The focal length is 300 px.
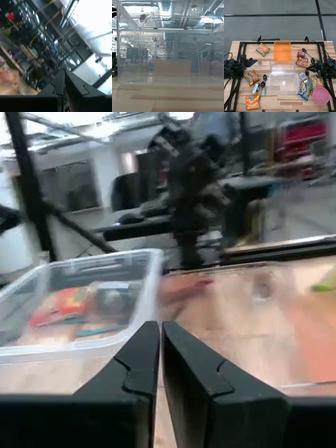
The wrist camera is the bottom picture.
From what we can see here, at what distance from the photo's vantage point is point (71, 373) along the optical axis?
426mm

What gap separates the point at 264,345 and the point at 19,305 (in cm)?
33.3

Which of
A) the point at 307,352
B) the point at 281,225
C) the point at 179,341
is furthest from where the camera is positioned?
the point at 281,225

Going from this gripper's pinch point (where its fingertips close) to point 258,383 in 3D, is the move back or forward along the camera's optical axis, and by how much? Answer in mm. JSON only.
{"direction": "back", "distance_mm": 44}

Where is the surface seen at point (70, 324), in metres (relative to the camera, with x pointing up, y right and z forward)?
(-0.088, -0.193, 0.579)

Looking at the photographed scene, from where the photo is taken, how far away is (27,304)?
0.387 meters

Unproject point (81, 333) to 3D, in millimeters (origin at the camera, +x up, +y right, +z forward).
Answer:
(-98, -159, 537)

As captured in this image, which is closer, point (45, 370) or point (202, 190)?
point (45, 370)

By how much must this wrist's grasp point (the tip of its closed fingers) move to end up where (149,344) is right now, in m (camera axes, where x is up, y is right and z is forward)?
(0.001, -0.003, -0.026)

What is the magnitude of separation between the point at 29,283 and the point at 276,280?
475mm

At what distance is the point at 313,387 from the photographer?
1.147ft

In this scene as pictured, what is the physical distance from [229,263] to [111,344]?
0.601m

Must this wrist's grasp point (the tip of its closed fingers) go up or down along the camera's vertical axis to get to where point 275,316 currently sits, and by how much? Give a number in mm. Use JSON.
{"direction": "down", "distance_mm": 40}

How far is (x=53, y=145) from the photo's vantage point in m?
4.042

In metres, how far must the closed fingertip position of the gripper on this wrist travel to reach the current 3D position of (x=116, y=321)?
0.465

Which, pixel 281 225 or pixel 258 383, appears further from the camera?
pixel 281 225

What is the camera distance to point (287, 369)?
0.384 metres

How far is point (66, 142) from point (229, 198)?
13.684ft

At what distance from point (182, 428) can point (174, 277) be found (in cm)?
66.5

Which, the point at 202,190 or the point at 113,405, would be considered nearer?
the point at 113,405

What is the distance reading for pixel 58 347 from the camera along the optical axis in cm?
20.2

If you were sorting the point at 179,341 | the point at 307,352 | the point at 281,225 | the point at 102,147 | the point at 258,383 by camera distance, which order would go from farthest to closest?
the point at 102,147 > the point at 281,225 > the point at 307,352 > the point at 179,341 > the point at 258,383

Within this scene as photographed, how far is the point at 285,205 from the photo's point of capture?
4.588 m

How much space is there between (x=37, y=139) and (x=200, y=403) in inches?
186.67

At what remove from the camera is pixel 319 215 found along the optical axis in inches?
155.91

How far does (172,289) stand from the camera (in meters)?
0.669

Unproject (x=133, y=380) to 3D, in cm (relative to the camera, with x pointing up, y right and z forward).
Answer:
(-2.1, -0.7, 6.3)
